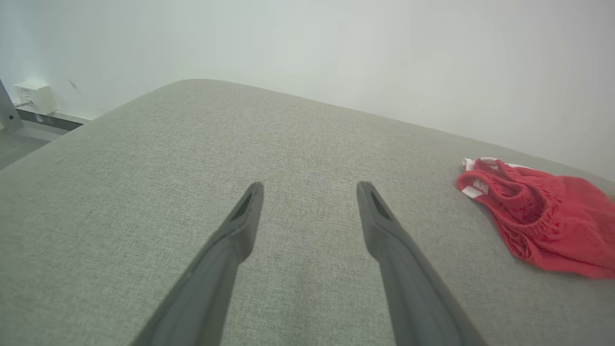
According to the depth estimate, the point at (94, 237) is 7.0 inches from the camera.
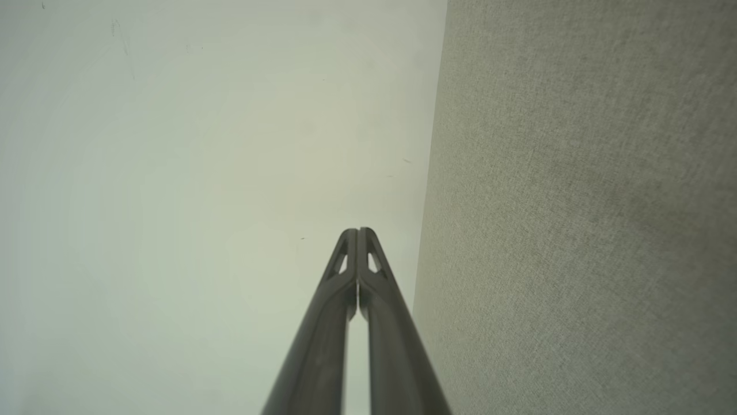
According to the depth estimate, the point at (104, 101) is 16.4 inches from the camera.
